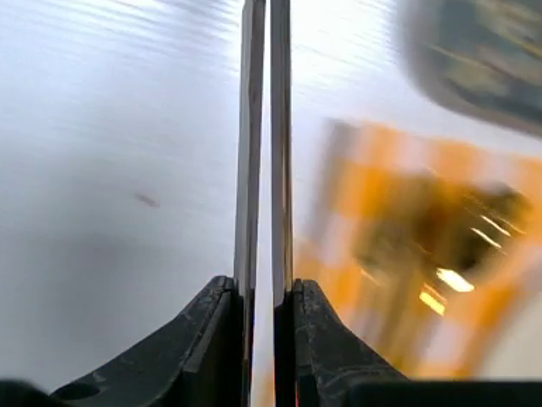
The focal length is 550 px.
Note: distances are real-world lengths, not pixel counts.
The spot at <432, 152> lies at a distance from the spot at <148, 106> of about 15.1 cm.
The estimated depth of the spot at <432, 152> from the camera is 30.0 cm.
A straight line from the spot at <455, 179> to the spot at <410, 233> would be 3.9 cm long.
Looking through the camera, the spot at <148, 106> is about 26.1 cm away.
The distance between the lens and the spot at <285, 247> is 28.7 cm.
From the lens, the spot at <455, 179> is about 30.5 cm away.
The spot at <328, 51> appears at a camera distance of 27.8 cm.
